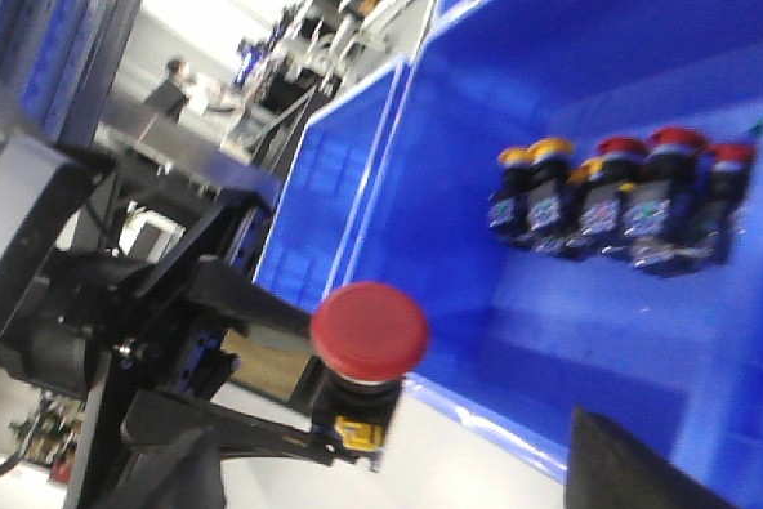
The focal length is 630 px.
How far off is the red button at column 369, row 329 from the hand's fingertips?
90mm
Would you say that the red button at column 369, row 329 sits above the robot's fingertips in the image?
yes
